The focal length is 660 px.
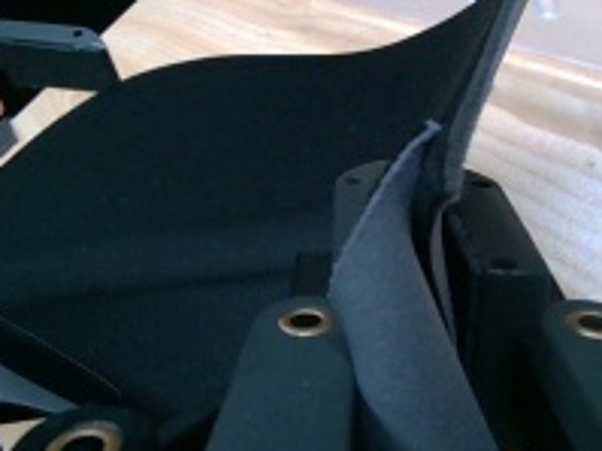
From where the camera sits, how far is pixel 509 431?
8.0 centimetres

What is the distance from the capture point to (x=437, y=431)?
0.062 m

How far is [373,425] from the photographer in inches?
2.53

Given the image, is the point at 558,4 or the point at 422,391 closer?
the point at 422,391

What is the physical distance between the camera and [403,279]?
78 millimetres

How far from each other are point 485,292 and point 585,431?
0.021 meters

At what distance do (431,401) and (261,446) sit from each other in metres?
0.017

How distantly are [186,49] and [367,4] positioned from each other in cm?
14.3

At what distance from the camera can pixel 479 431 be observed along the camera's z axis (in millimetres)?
63

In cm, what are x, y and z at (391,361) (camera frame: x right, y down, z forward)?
(1.0, 1.4, 6.9)

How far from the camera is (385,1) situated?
335 mm

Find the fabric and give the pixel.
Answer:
(176,210)

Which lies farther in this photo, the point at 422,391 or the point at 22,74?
the point at 22,74

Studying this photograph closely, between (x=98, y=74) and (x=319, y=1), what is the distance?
232 millimetres

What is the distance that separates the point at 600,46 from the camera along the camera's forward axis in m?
0.240

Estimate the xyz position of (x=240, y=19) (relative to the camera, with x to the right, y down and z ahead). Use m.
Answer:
(-0.039, -0.134, 0.427)

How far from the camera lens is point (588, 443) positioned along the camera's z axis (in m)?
0.060

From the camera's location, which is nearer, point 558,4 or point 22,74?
point 22,74
